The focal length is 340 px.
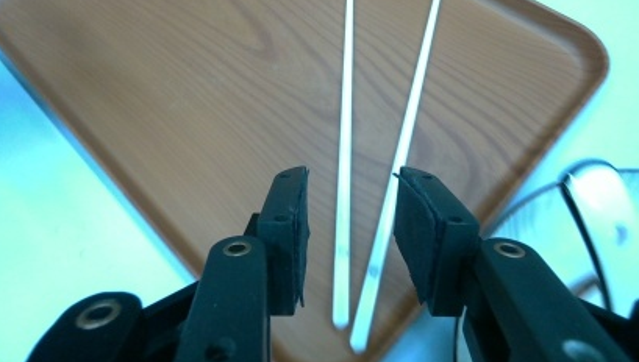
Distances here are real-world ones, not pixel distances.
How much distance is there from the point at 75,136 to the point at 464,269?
218mm

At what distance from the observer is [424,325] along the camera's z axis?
0.157 metres

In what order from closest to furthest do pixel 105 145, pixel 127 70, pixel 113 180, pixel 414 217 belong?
pixel 414 217 < pixel 113 180 < pixel 105 145 < pixel 127 70

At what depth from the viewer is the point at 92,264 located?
17.8 centimetres

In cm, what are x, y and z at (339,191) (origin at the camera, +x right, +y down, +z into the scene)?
(1.1, 0.6, 18.4)

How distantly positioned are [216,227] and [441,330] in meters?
0.122

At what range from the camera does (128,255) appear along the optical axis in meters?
0.179

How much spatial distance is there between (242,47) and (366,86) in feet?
0.292

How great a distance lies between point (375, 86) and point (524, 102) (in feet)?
0.291

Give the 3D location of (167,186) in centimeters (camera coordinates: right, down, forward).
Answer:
(-8.5, 0.3, 19.2)

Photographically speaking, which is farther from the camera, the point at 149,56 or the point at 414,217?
the point at 149,56

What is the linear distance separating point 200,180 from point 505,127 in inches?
6.98

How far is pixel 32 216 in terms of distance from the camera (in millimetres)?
191

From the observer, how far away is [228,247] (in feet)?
0.236

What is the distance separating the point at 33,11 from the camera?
0.837 ft

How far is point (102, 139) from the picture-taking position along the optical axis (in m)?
0.207

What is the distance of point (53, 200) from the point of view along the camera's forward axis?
0.194 m

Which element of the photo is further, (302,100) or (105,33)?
(105,33)

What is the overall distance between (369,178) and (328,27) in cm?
11.7

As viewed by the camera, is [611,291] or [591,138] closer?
[611,291]

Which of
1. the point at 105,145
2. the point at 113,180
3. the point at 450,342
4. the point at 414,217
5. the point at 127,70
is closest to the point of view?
the point at 414,217

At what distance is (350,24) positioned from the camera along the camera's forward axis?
0.768 feet

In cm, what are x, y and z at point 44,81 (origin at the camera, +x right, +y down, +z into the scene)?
(-18.4, -6.6, 22.7)
